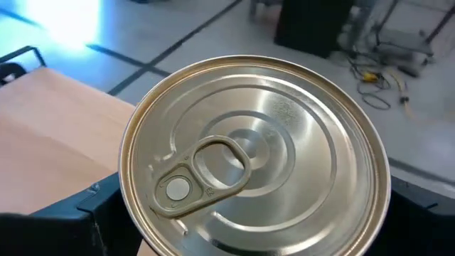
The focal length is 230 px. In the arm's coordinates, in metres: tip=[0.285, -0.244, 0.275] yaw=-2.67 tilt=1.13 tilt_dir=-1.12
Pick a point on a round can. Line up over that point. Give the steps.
Round can: at (253, 166)
Where the gripper would land: (248, 166)
Error right in the picture: about -0.003 m
Error up in the picture: about -0.017 m
Picture right, in the arm's axes = (cos(yaw), sin(yaw)) = (cos(-2.67), sin(-2.67)) = (-0.891, -0.454)
Picture up, in the arm's axes = (-sin(yaw), cos(yaw)) = (0.454, -0.891)
Move = error right * picture right + error up * picture up = -0.003 * (-0.891, -0.454) + (-0.017) * (0.454, -0.891) = (-0.005, 0.017) m
New position = tip + move = (0.285, -0.244) + (-0.005, 0.017) = (0.280, -0.227) m
Length of the move = sqrt((-0.005)^2 + 0.017^2) = 0.018 m
Lined up before the move (within 0.02 m)? 0.018 < 0.02, so yes
